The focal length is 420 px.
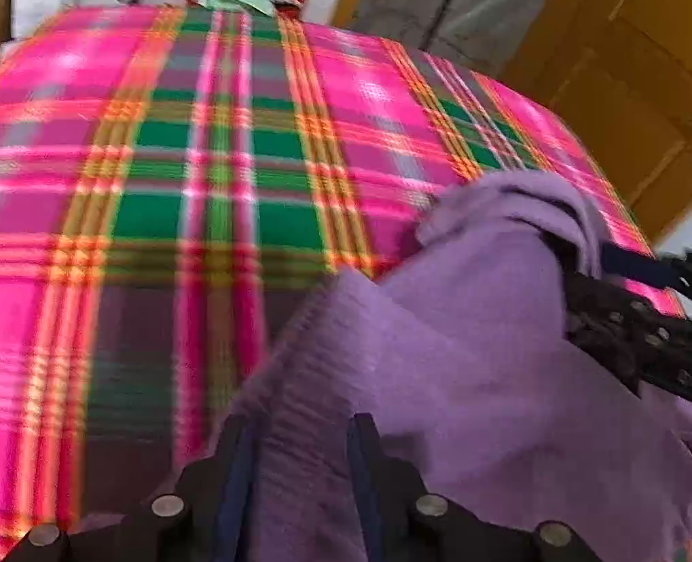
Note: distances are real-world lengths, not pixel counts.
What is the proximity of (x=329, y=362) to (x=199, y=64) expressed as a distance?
0.30 metres

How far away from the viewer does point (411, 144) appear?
32.5 centimetres

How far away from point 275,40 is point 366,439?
416 millimetres

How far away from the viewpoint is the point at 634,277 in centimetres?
21.0

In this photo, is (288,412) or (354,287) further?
(354,287)

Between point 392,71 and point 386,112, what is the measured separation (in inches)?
4.30

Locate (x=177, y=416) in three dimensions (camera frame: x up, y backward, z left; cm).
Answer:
(-5.2, -14.5, 6.5)

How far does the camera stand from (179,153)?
0.760 feet

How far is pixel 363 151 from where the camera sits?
11.58 inches

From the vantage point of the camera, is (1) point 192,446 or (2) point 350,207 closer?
(1) point 192,446

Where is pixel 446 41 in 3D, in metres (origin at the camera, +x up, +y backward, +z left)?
(0.973, -1.451, -0.426)

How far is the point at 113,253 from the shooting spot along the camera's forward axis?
6.93 inches

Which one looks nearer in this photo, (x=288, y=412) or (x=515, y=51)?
(x=288, y=412)

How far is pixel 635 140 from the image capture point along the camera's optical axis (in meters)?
0.94

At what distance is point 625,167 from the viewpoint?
98.1cm

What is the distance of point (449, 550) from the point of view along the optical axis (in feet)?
0.20

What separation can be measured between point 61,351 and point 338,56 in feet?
1.27
